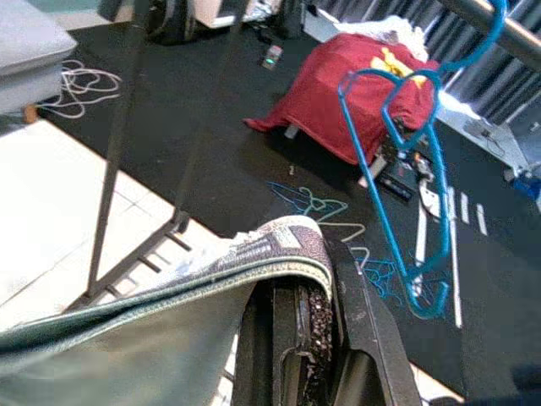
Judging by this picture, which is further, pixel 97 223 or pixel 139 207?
pixel 139 207

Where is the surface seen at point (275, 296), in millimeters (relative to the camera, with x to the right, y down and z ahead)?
(1, 20, 71)

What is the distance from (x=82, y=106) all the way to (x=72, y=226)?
535 millimetres

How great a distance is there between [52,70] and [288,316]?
1189 millimetres

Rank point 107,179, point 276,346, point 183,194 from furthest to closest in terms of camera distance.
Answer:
point 183,194
point 107,179
point 276,346

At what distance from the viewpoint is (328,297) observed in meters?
0.072

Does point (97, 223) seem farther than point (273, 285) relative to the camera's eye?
Yes

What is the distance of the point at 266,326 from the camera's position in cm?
6.9

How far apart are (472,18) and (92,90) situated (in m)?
1.380

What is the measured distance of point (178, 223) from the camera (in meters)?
0.961

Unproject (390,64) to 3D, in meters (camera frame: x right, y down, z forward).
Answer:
(0.512, -0.582, 1.472)

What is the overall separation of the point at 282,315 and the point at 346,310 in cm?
1.3

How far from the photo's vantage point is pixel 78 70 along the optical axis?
1.361 m

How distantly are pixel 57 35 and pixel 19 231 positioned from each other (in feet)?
1.760

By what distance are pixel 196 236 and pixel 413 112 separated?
95.5 cm

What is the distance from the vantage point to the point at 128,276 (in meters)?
0.911

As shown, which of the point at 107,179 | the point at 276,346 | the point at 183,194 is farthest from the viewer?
the point at 183,194

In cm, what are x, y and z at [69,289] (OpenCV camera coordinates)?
(-48.8, 21.6, 83.7)

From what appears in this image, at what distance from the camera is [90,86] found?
1338mm

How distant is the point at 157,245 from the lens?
1010 millimetres

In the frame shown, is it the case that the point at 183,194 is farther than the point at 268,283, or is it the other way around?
the point at 183,194

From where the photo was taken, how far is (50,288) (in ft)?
2.705

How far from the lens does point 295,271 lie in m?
0.070
